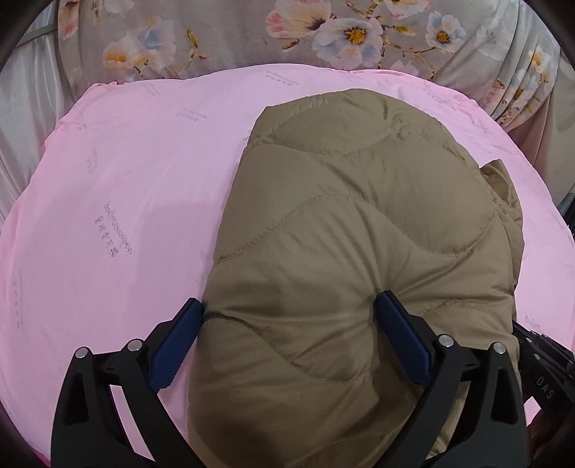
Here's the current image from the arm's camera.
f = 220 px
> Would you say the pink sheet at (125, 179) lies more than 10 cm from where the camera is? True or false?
True
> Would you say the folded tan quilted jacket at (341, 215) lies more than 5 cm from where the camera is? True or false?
True
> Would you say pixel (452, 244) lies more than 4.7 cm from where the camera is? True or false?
True
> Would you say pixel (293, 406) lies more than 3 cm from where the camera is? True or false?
True
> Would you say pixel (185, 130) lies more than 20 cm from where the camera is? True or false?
True
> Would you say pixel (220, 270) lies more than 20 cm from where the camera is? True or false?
False
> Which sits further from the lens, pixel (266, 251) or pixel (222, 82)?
pixel (222, 82)
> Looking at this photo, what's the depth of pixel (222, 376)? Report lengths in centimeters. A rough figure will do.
8
